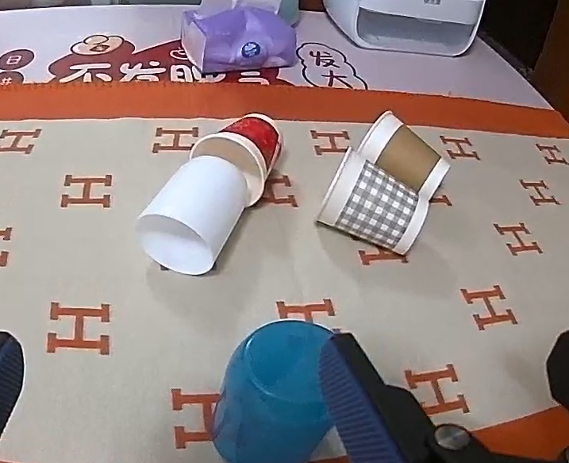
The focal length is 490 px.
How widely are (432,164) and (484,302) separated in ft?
0.461

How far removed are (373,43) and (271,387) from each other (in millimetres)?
674

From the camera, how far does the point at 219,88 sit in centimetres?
59.7

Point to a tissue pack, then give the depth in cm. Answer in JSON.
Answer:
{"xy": [238, 43], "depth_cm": 60.9}

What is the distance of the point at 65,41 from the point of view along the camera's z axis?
639 mm

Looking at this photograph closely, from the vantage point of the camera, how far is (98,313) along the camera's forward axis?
34.8 cm

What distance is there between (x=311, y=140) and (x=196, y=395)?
32.7 cm

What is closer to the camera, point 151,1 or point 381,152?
point 381,152

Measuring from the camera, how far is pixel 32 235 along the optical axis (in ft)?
1.263

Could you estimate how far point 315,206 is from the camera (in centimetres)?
47.5

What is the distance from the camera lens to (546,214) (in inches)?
21.26

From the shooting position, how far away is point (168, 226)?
36.3cm

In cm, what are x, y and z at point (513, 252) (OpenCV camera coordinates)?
(24.9, 2.4, 48.3)

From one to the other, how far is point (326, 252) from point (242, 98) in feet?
0.833

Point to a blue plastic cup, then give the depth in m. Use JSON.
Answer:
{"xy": [271, 398], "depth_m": 0.228}

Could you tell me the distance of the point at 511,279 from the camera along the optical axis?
0.455m

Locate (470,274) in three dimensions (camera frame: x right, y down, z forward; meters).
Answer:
(0.182, 0.042, 0.450)

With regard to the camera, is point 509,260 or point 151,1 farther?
point 151,1
